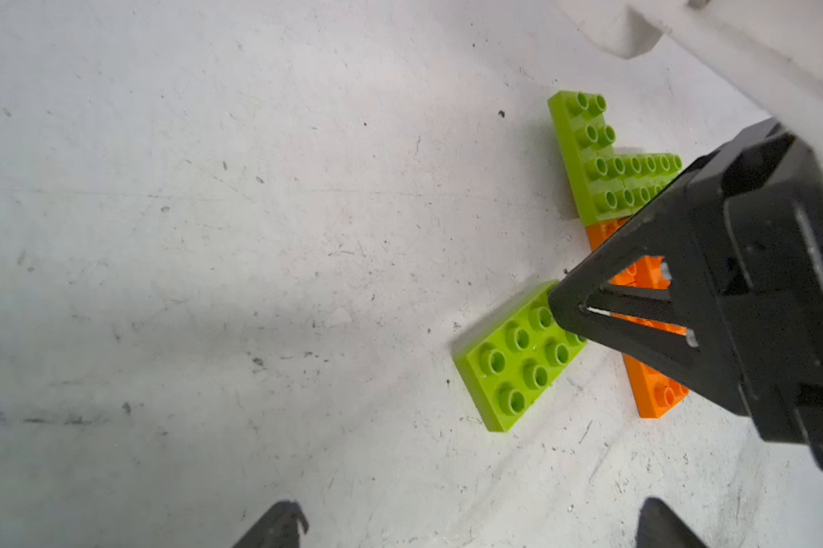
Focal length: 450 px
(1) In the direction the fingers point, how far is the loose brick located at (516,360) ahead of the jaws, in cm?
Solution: 7.7 cm ahead.
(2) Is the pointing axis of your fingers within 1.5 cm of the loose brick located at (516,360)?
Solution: no
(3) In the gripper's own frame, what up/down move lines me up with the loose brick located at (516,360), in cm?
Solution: Go 2.2 cm down.
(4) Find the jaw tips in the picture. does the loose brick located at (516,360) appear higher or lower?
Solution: In the picture, the loose brick located at (516,360) appears higher than the jaw tips.
